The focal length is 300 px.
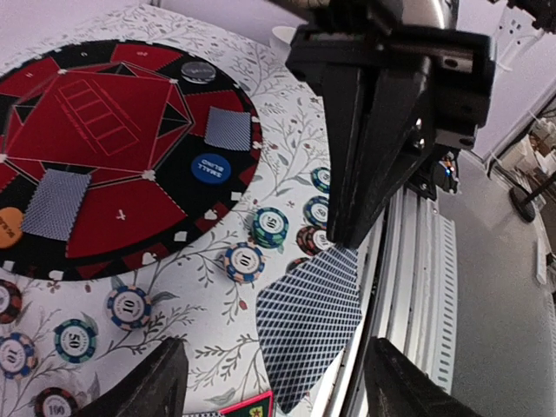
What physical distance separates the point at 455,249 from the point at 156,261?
1.413 ft

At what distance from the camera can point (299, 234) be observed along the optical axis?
337mm

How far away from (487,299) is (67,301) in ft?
1.826

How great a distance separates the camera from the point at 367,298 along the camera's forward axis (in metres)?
0.336

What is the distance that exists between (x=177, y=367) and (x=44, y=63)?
22.12 inches

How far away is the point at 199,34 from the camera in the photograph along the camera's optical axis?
1.872 feet

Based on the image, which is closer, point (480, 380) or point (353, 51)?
point (353, 51)

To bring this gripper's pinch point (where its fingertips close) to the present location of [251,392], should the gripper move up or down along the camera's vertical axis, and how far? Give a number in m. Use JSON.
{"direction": "down", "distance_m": 0.112}

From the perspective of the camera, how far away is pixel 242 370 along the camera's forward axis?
9.13 inches

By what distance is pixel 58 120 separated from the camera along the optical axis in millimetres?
317

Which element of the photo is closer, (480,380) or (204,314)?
(204,314)

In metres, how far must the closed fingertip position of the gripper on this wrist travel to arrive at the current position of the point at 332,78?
0.114

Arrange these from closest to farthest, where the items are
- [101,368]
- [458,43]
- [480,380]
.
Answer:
[458,43] → [101,368] → [480,380]

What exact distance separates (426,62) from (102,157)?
0.339 m

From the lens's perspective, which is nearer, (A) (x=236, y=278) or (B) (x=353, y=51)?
(B) (x=353, y=51)

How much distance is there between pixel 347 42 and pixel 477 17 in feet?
1.901

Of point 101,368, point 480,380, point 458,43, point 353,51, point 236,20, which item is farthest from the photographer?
point 236,20

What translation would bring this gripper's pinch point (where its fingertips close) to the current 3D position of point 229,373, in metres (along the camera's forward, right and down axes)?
(0.133, -0.040, 0.096)

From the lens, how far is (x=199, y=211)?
1.025 feet

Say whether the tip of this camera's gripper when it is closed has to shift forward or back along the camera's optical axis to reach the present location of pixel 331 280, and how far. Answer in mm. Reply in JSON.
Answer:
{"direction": "forward", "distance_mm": 32}

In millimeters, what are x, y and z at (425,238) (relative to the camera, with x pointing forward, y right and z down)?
(405, 225, 51)

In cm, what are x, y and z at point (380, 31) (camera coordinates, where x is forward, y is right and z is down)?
(10.8, 4.5, -7.4)

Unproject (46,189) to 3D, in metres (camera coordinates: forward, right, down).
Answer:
(0.257, -0.250, -0.016)

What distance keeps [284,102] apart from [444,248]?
0.357m

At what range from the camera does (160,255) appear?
10.54 inches

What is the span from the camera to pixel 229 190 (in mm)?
341

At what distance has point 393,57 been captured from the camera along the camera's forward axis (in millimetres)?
108
